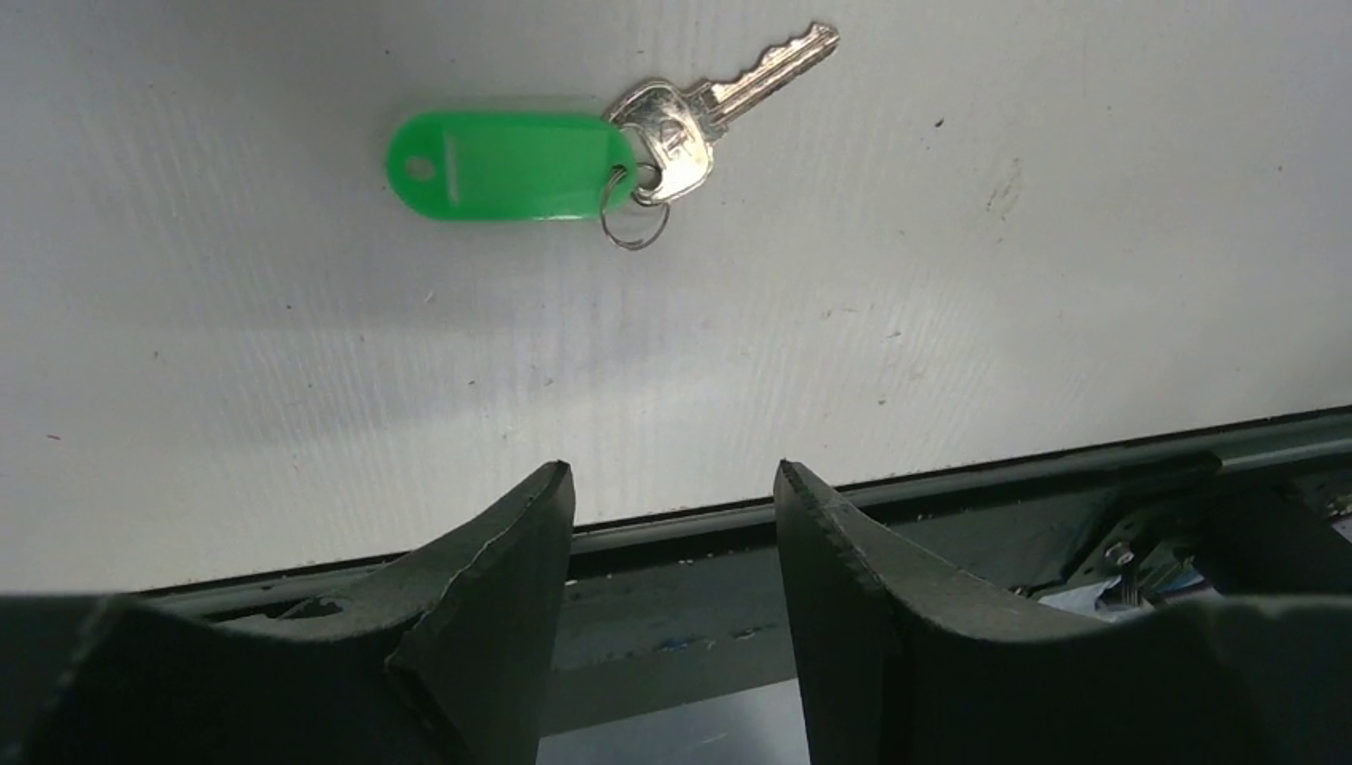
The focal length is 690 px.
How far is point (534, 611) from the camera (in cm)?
11.0
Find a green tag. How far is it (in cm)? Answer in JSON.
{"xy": [480, 166], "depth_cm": 13.4}
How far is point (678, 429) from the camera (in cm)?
20.8
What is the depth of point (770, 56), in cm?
13.7
